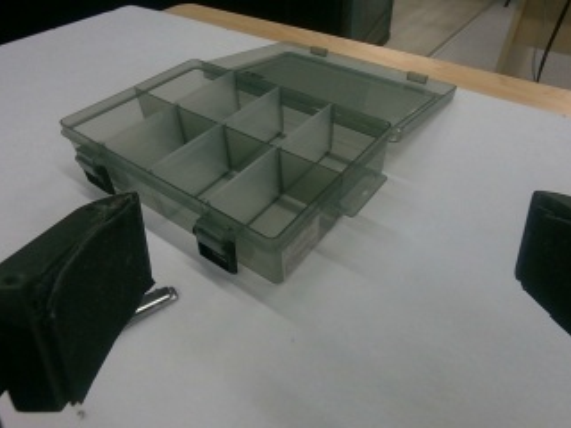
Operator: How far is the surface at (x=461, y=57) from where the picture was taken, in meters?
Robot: It's 2.016 m away.
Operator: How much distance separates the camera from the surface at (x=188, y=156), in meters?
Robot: About 0.255 m from the camera.
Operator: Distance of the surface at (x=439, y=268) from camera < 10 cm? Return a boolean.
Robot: false
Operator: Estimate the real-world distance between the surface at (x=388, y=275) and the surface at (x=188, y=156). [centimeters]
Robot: The distance is about 14.6 cm.
